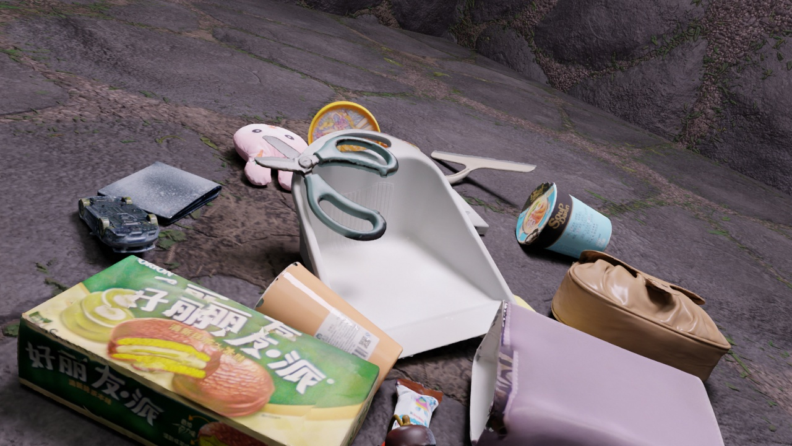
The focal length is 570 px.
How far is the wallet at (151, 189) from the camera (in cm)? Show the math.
Edge pixels: (98, 193), (220, 185)
Actual size ~ 15.2 cm
Size in pixels = sqrt((220 - 98)**2 + (193 - 185)**2) = 122 px
Depth = focal length * actual size / size in pixels = 570 * 15.2 / 122 = 71.0 cm
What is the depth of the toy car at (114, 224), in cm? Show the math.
Edge pixels: (80, 218), (157, 218)
Actual size ~ 8.1 cm
Size in pixels = 157 - 80 = 77 px
Depth = focal length * actual size / size in pixels = 570 * 8.1 / 77 = 60.0 cm
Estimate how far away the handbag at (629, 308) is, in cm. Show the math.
Edge pixels: (563, 276), (729, 350)
Actual size ~ 22.7 cm
Size in pixels = sqrt((729 - 563)**2 + (350 - 276)**2) = 182 px
Depth = focal length * actual size / size in pixels = 570 * 22.7 / 182 = 71.1 cm
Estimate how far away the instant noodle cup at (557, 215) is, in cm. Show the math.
Edge pixels: (521, 210), (611, 233)
Actual size ~ 15.0 cm
Size in pixels = sqrt((611 - 521)**2 + (233 - 210)**2) = 93 px
Depth = focal length * actual size / size in pixels = 570 * 15.0 / 93 = 91.9 cm
